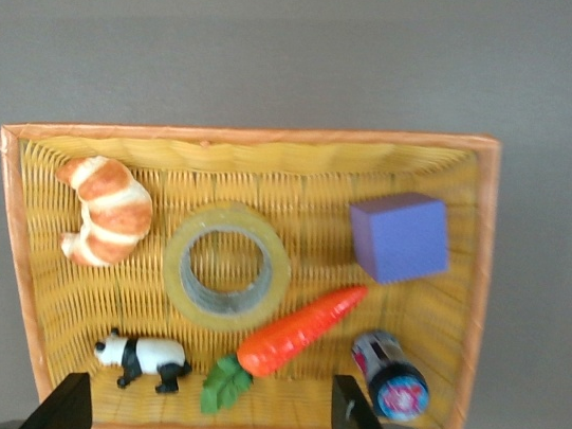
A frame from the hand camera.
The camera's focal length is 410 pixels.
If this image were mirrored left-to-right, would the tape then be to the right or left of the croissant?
left

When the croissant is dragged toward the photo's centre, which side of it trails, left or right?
left

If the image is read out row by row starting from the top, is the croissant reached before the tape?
yes

